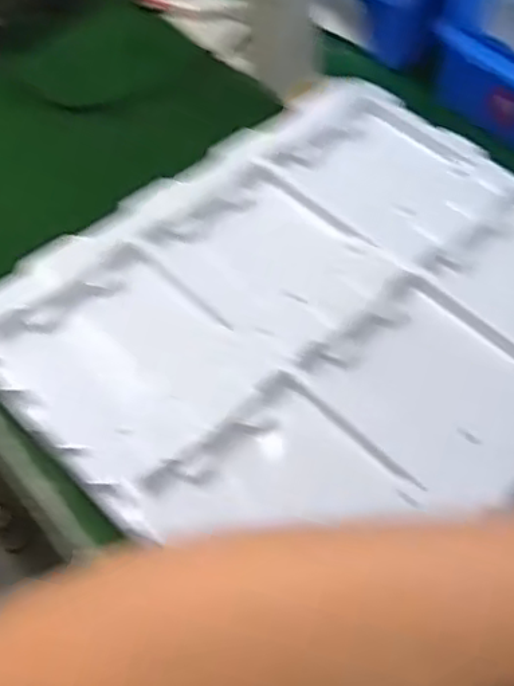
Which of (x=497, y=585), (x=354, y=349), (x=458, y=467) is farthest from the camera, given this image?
(x=354, y=349)

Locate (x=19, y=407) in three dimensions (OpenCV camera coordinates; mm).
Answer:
(-119, 33, 399)

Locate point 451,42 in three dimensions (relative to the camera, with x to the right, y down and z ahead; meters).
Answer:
(0.140, -0.215, 0.539)

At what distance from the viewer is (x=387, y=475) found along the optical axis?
36.7 centimetres

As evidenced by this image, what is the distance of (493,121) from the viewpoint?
0.548m

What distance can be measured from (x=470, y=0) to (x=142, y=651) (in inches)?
18.54

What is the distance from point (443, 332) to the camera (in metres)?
0.413

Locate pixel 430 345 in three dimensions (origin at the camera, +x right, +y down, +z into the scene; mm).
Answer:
(96, 1, 408)

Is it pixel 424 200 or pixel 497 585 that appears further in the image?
pixel 424 200

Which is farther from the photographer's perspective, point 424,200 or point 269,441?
point 424,200

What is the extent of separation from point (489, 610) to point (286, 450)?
0.172 metres

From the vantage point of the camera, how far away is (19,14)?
2.128ft

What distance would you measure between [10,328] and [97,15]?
1.161 feet

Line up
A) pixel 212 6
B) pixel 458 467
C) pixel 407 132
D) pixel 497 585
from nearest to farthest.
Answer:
1. pixel 497 585
2. pixel 458 467
3. pixel 407 132
4. pixel 212 6

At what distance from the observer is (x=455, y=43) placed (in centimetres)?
53.8

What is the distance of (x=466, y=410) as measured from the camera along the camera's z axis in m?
0.383

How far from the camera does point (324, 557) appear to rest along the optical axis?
240mm

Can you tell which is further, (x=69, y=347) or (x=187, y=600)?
(x=69, y=347)

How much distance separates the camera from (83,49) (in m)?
0.651

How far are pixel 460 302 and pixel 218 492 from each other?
17.5cm

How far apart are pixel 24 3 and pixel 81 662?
0.580 m

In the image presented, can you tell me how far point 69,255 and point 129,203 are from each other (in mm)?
51

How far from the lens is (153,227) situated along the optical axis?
474mm
